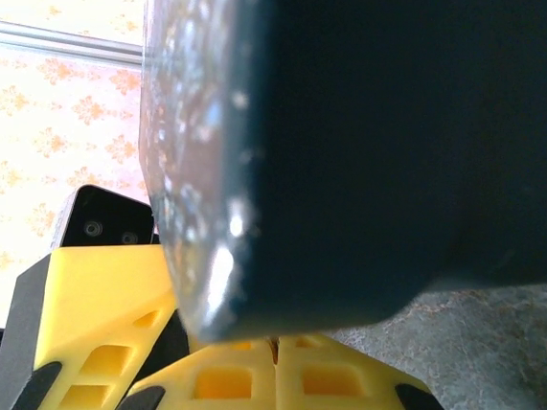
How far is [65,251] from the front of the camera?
105 millimetres

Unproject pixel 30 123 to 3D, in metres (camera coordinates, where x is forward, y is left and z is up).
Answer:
(0.675, 0.440, 0.148)

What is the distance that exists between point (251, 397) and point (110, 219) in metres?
0.145

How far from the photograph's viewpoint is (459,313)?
3.72 inches

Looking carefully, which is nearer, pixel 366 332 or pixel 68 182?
pixel 366 332

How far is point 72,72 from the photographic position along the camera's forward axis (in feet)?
2.350

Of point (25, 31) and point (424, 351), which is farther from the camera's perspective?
point (25, 31)

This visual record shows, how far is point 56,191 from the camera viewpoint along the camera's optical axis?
0.672 meters

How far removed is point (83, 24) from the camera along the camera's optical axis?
67.6 centimetres

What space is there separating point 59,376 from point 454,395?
9.8 cm

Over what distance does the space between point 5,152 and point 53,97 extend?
13.2 centimetres

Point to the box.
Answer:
(371, 138)

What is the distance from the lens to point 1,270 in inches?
24.44

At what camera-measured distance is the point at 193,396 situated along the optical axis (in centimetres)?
6.4

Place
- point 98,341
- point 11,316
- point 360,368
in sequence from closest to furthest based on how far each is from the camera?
point 360,368, point 98,341, point 11,316

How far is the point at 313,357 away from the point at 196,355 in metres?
0.023

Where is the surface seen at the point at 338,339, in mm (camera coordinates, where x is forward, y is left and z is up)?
(148, -26, -53)

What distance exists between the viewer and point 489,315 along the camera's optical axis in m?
0.087
